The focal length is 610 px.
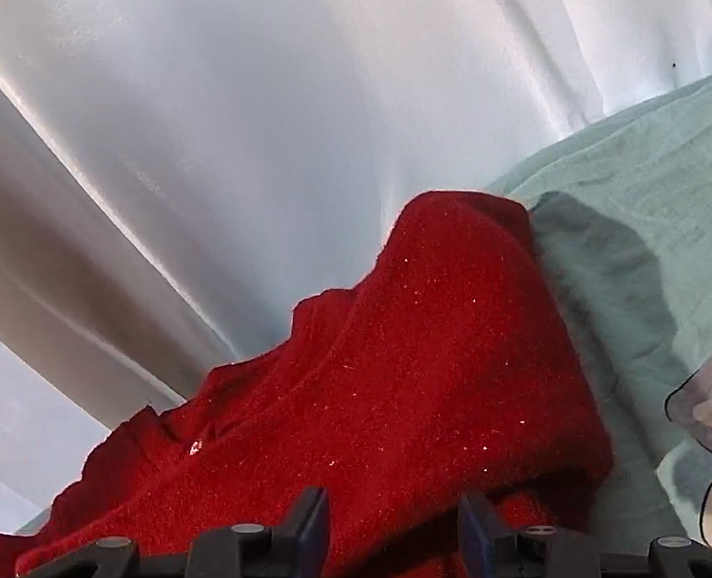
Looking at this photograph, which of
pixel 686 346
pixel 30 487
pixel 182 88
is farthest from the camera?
pixel 30 487

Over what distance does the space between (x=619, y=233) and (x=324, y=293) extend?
0.206 m

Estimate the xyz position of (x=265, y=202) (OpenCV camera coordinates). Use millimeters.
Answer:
(-66, -64, 444)

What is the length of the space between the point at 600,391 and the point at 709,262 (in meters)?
0.081

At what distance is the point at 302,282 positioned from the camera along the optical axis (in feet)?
1.595

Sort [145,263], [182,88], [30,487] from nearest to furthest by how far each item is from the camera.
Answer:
[182,88]
[145,263]
[30,487]

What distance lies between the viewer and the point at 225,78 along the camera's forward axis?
39.1 cm

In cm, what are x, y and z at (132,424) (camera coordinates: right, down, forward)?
(-18.4, 10.7, 46.9)

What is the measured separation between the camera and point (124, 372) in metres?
0.503

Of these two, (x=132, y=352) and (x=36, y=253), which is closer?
(x=36, y=253)

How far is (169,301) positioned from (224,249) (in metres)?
0.068

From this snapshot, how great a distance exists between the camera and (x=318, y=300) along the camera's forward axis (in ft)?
1.389

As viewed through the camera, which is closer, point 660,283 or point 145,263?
point 660,283

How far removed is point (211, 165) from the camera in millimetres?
422

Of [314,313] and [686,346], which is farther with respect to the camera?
[314,313]

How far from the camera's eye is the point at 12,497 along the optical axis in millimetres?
576

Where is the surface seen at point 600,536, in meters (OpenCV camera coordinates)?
(0.086, 0.086, 0.190)

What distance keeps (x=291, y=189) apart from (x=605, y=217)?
0.744 ft

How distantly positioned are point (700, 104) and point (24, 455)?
65.2 centimetres

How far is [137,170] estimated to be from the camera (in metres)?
0.409

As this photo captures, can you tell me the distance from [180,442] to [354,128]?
0.842ft

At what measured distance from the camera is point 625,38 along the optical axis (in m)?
0.385

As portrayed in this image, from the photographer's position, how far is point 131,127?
394mm
